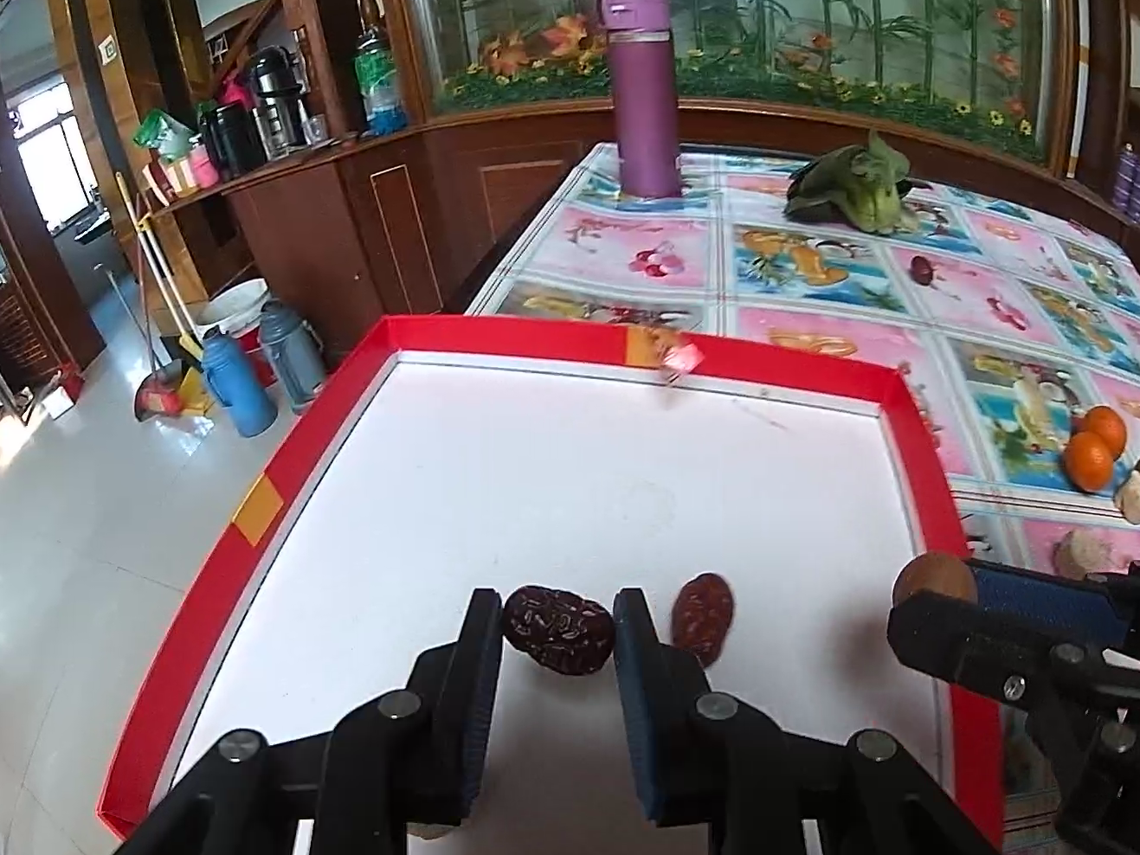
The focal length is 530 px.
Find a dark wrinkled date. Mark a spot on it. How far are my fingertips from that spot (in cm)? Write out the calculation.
Where the fingertips would meet: at (552, 611), depth ~ 13.1 cm
Dark wrinkled date: at (561, 630), depth ~ 11.4 cm
Ahead = object depth - fingertip depth = 11.4 - 13.1 = -1.7 cm
Right of the fingertips ~ 0.2 cm
Down from the fingertips ~ 0.0 cm
Total distance = sqrt(ahead**2 + right**2 + down**2) = sqrt((-1.7)**2 + 0.2**2 + 0.0**2) = 1.7 cm
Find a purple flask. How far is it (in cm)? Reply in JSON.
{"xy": [634, 72], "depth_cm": 37.5}
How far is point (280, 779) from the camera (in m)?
0.06
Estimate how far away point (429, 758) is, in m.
0.07
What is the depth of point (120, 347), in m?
2.36
